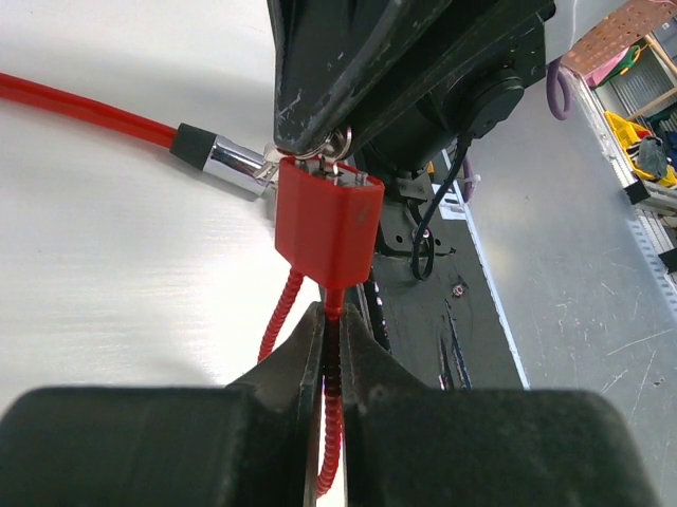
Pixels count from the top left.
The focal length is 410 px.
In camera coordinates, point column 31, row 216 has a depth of 199 millimeters.
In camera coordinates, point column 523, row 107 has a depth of 555 millimeters.
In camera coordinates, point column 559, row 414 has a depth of 33 millimeters.
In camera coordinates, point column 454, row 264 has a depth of 337 millimeters.
